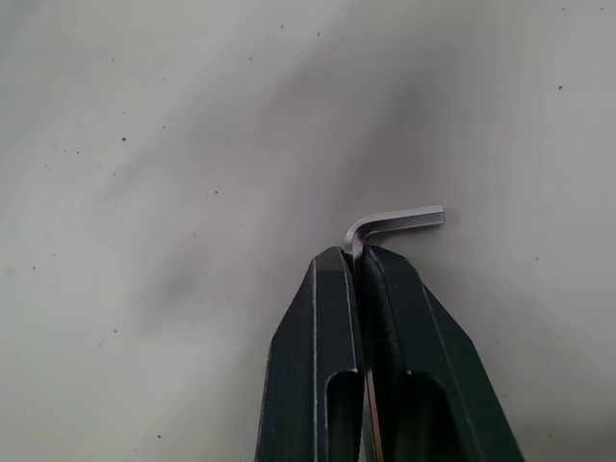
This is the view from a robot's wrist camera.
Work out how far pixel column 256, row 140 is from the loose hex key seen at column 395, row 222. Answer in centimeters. 4.8 cm
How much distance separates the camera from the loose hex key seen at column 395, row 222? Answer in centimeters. 9.8 cm
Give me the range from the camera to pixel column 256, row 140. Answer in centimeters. 11.5 cm
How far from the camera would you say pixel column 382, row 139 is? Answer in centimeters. 10.7 cm
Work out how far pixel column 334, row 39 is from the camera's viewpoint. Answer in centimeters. 11.8 cm
